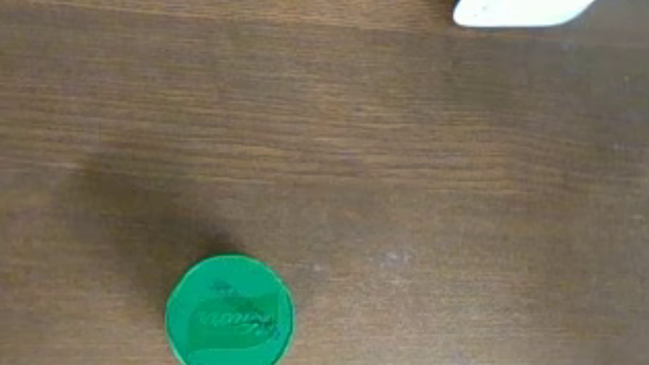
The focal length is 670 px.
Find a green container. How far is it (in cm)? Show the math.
Location: (229, 314)
Edges: (165, 319), (293, 319)
Size in the image = 293 − 165 = 128 px
True size ≈ 6.4 cm
Distance from the camera = focal length × true size ÷ size in the image = 670 × 6.4 ÷ 128 = 33.5 cm
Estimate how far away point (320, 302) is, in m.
0.43
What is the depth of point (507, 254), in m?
0.45
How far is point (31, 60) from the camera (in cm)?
41.1
